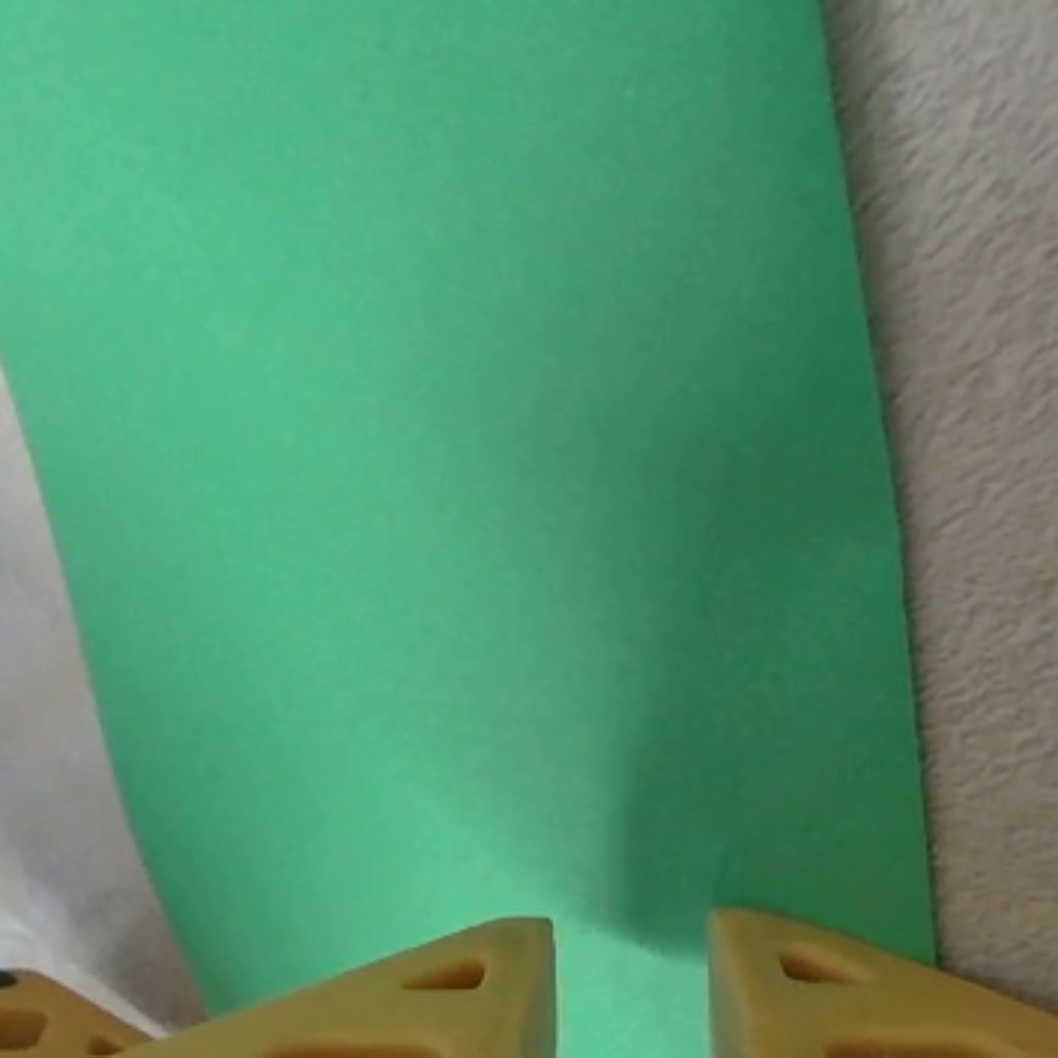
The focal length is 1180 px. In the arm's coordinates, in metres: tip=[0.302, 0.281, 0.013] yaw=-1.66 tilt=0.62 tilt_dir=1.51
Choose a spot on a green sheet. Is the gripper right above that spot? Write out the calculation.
Green sheet: at (384, 165)
Where the gripper would land: (667, 935)
Gap right in the picture ≈ -0.022 m
Gap up in the picture ≈ 0.059 m
Picture right, in the arm's axes = (cos(yaw), sin(yaw)) = (cos(-1.66), sin(-1.66)) = (-0.089, -0.996)
Picture up, in the arm's axes = (-sin(yaw), cos(yaw)) = (0.996, -0.089)
Move = gap right × picture right + gap up × picture up = -0.022 × (-0.089, -0.996) + 0.059 × (0.996, -0.089) = (0.061, 0.017) m
Target = tip + move = (0.302, 0.281) + (0.061, 0.017) = (0.363, 0.298) m
Length of the move = √(0.061² + 0.017²) = 0.063 m
Lined up (within 0.02 m)? 0.063 ≥ 0.02, so no
